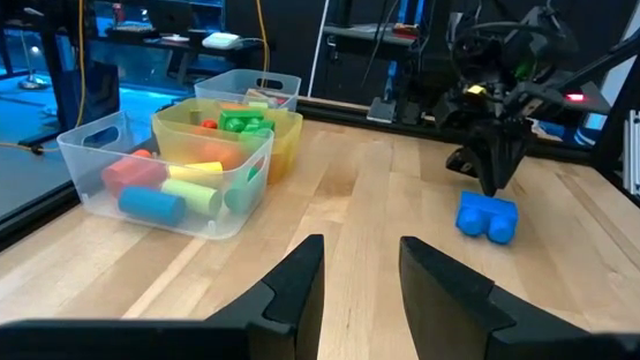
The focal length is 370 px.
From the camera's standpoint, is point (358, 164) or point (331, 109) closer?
point (358, 164)

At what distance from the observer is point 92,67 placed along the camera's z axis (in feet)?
7.954

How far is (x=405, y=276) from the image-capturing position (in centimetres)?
9.7

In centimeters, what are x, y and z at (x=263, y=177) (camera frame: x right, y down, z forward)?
(-6.7, -0.3, 44.6)

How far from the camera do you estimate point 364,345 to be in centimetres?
28.0

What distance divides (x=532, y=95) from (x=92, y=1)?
2.409 metres

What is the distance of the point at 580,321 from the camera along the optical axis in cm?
32.4

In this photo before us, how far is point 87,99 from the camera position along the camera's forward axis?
241.8 cm

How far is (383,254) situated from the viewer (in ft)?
1.259

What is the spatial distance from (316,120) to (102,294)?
54.1cm

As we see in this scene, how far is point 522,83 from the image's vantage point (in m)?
0.412

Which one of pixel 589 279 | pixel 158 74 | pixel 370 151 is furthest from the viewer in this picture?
pixel 158 74

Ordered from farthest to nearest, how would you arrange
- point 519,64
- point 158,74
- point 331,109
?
1. point 158,74
2. point 331,109
3. point 519,64

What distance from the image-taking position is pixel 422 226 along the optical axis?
44.0 centimetres

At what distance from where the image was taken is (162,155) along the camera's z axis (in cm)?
50.5

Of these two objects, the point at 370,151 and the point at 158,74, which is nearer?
the point at 370,151

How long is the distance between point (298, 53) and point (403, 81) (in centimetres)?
204.7

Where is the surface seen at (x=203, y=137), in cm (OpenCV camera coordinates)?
(-14.8, -5.3, 47.5)

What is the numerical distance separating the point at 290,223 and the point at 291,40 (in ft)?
7.916

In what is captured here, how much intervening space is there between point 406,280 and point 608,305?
1.204 feet

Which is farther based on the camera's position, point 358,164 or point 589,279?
point 358,164

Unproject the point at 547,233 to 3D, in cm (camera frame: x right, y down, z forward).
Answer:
(28.0, 6.6, 45.7)

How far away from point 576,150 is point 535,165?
125mm
